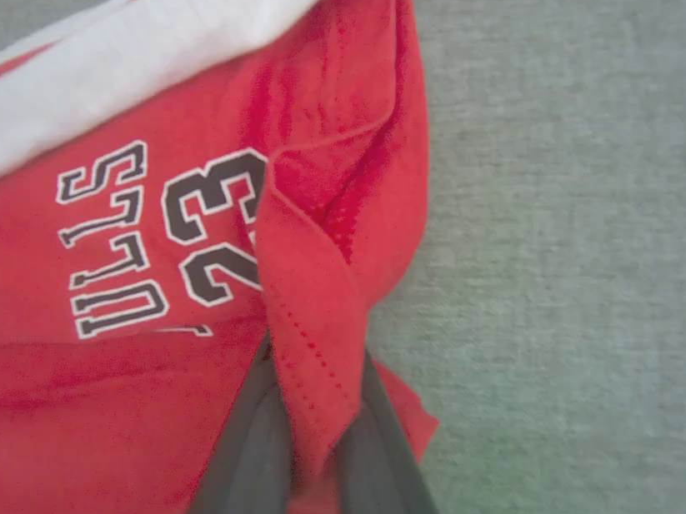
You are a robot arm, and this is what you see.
The range from the camera to pixel [482, 433] is 4.3 in.
The z-distance from the camera to pixel [657, 445] is 4.2 in.
The photo places pixel [607, 411] at a depth of 4.2 in.
Pixel [448, 441] and pixel [482, 433] sit about 0.3 in from each other.
The camera sees pixel [406, 371] at a depth of 4.4 in.
Seen from the camera, pixel [671, 425] lies at a depth of 4.2 in.
